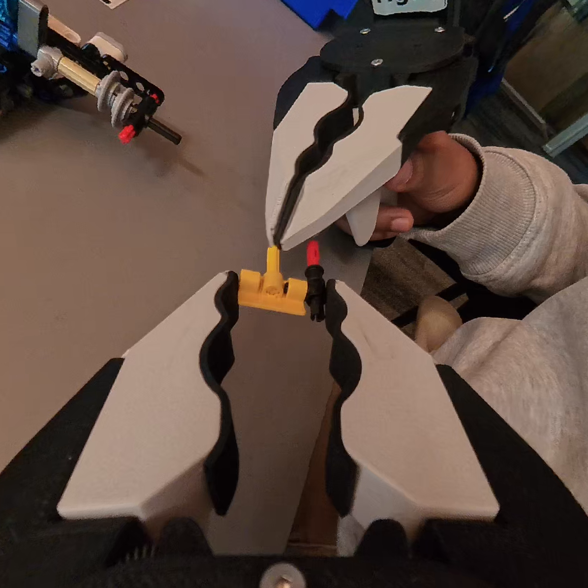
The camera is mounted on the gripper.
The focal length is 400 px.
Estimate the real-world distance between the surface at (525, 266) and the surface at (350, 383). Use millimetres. 279 mm
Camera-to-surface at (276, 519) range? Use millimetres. I'd estimate 169 mm.
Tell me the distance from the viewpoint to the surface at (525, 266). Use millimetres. Its depth is about 319 mm.
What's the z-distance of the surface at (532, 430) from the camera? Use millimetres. Close to 191 mm.
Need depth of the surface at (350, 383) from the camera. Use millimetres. It's roughly 101 mm from the lens.
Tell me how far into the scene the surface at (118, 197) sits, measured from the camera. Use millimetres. Close to 205 mm.
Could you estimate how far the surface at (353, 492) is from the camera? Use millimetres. I'd estimate 71 mm.
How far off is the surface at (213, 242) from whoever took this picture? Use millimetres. I'd estimate 224 mm.
